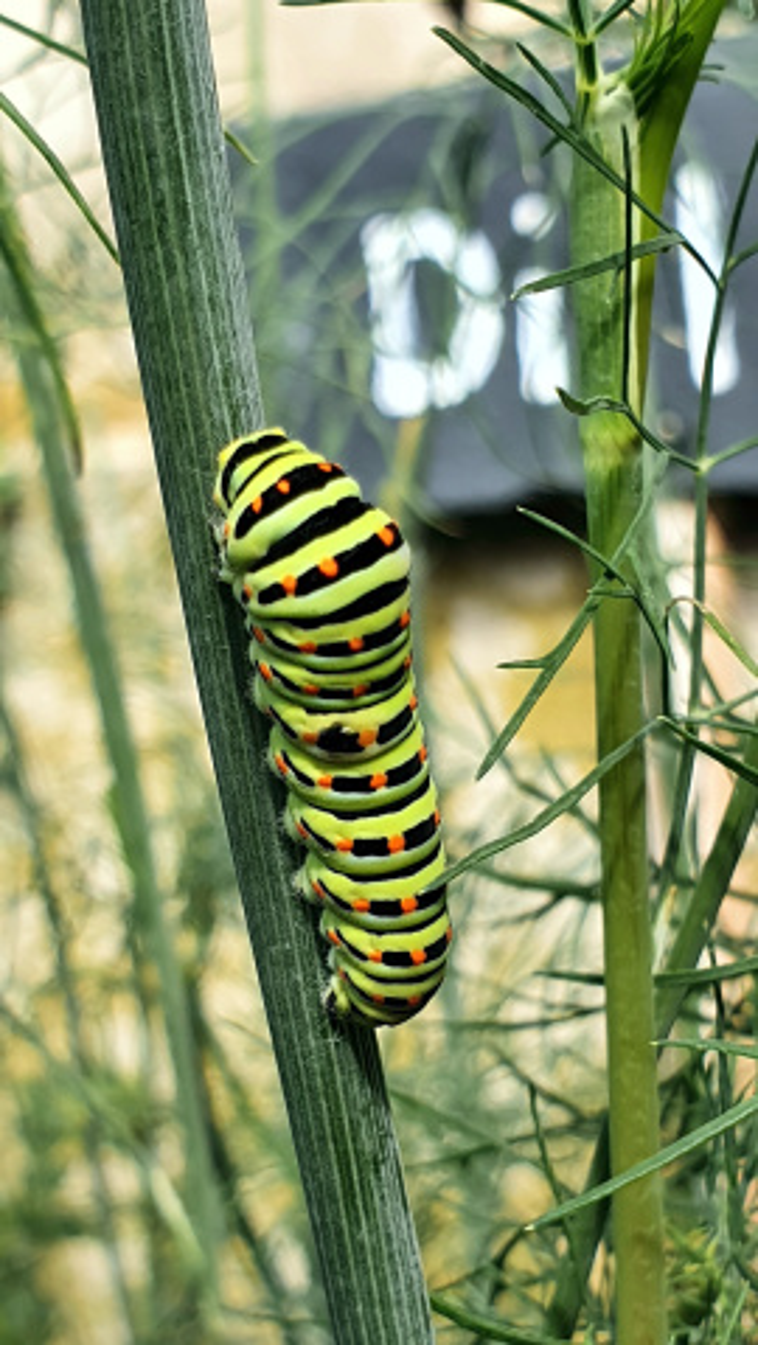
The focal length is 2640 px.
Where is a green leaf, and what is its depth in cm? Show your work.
Position in the image: (562, 136)
Endpoints: (433, 29), (714, 276)
Apparent span = sqrt((714 - 433)^2 + (276 - 29)^2) = 374 px
Real span ≈ 2.5 cm
Distance = focal length * real span / apparent span = 2640 * 2.5 / 374 = 17.6 cm
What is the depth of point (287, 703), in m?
0.184
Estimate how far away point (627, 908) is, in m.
0.188
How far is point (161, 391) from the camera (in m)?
0.165
